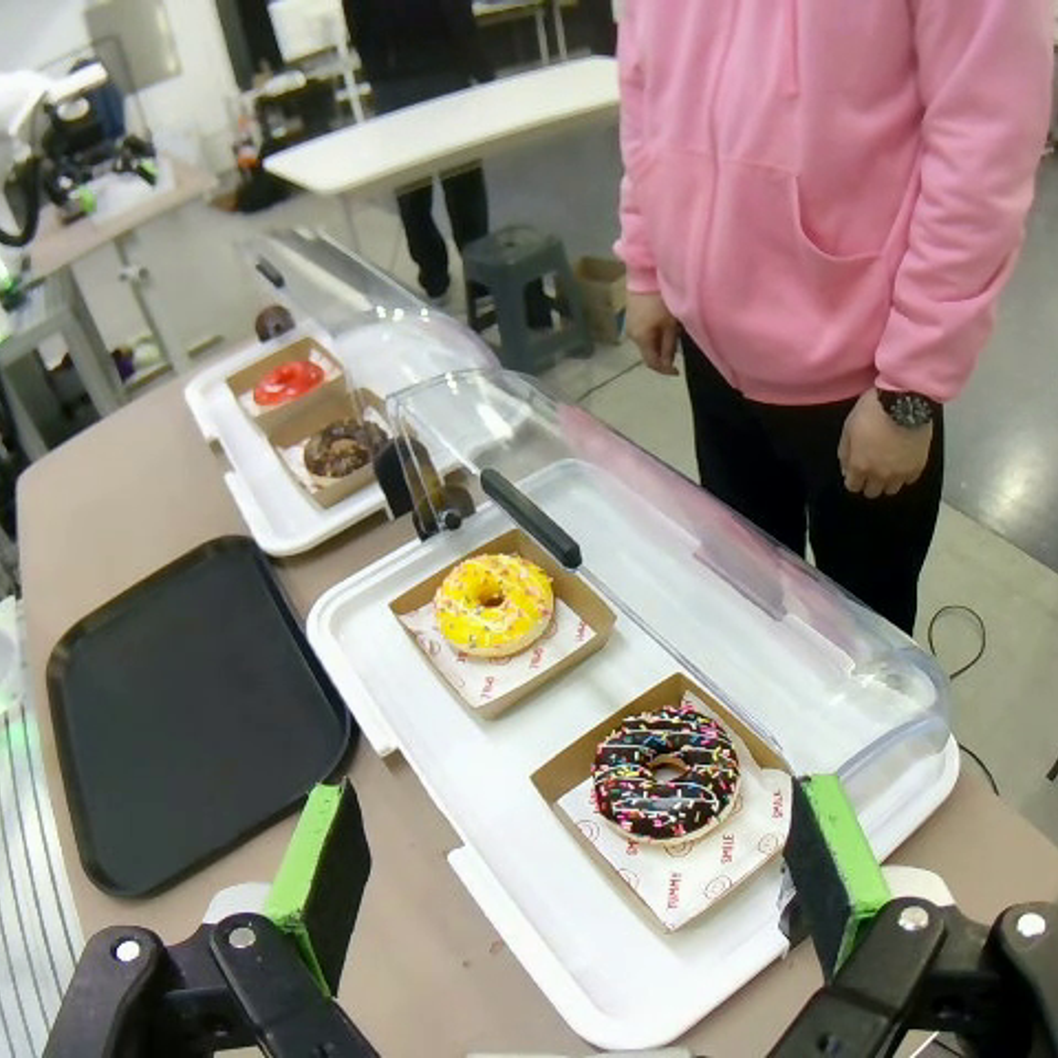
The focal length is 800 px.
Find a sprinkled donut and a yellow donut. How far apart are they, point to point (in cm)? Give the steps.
Sprinkled donut: at (657, 810), depth ≈ 48.2 cm
Yellow donut: at (497, 596), depth ≈ 63.1 cm
Offset in the image plane ≈ 17.3 cm
Depth offset = 63.1 - 48.2 = 14.9 cm
Total distance = sqrt(offset in the image plane^2 + depth offset^2) = sqrt(17.3^2 + 14.9^2) = 22.8 cm
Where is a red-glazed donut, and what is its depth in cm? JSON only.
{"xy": [285, 384], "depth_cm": 94.4}
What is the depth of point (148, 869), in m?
0.540
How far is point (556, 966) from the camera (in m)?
0.432
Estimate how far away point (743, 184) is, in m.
0.584
